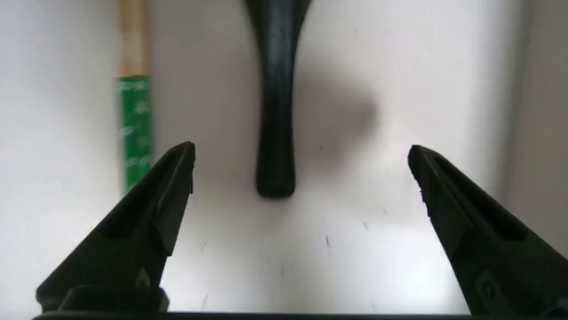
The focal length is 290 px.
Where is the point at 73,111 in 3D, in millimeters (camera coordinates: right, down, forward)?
(-113, -25, 156)

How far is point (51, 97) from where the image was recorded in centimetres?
15.4

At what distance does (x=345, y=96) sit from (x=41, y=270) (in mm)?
198

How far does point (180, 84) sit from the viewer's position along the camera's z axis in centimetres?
16.2

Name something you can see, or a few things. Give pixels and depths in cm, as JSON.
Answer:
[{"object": "chopsticks", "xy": [133, 107], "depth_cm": 15.1}]

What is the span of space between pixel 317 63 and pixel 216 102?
61mm

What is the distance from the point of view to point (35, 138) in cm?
15.5

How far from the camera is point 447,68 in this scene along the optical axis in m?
0.172

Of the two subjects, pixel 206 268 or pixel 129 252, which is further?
pixel 206 268

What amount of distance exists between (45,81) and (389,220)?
209 millimetres

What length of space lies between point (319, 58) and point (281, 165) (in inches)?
2.55

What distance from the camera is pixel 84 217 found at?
16.1cm

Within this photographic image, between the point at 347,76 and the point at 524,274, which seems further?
the point at 347,76

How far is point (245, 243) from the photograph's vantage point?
17.3cm

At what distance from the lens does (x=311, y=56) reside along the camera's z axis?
16.5 cm

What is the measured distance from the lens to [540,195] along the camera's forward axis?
15.2cm

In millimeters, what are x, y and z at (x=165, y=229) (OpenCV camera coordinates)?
(-36, 22, 88)
